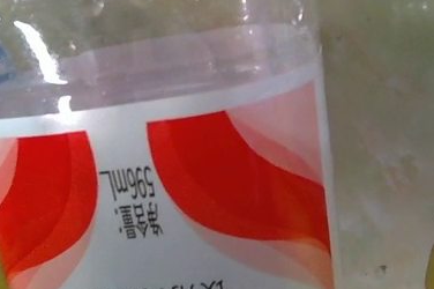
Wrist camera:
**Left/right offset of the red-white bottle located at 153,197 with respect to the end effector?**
That's 1.1 centimetres to the left.

